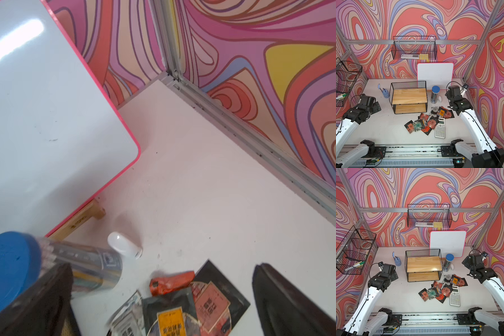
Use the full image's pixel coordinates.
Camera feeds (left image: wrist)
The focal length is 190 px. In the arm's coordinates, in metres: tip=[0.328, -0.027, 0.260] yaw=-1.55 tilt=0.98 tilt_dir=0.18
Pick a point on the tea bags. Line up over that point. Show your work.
Tea bags: pixel (197, 302)
Going straight down, the gripper lands at: (202, 278)
Error right in the picture: about -0.011 m
Error up in the picture: about -0.033 m
Picture right, in the arm's axes = (cos(yaw), sin(yaw)) = (cos(-1.55), sin(-1.55)) = (0.021, -1.000)
Picture up, in the arm's axes = (-sin(yaw), cos(yaw)) = (1.000, 0.021)
Move = error right * picture right + error up * picture up = -0.011 * (0.021, -1.000) + (-0.033) * (1.000, 0.021) = (-0.033, 0.010) m
Goal = tip + move = (0.328, -0.027) + (-0.033, 0.010) = (0.295, -0.017) m
Distance to move = sqrt((-0.033)^2 + 0.010^2) = 0.034 m
Lined up before moving (within 0.02 m)? 0.034 >= 0.02, so no
